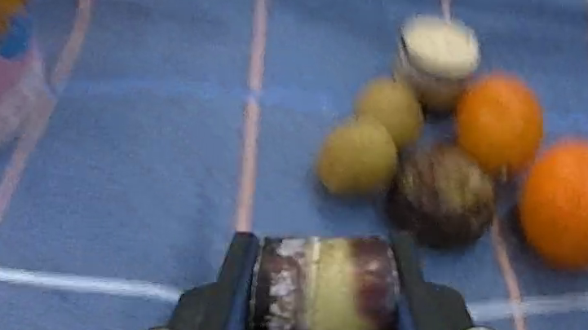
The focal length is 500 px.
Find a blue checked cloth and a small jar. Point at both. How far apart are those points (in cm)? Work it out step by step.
Blue checked cloth: at (214, 15), depth ≈ 22.9 cm
Small jar: at (436, 63), depth ≈ 19.4 cm
Offset in the image plane ≈ 10.0 cm
Depth offset = 22.9 - 19.4 = 3.5 cm
Straight-line distance = sqrt(offset in the image plane^2 + depth offset^2) = sqrt(10.0^2 + 3.5^2) = 10.6 cm
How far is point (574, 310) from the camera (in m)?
0.148
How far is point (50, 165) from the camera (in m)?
0.164
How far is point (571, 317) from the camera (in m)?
0.146
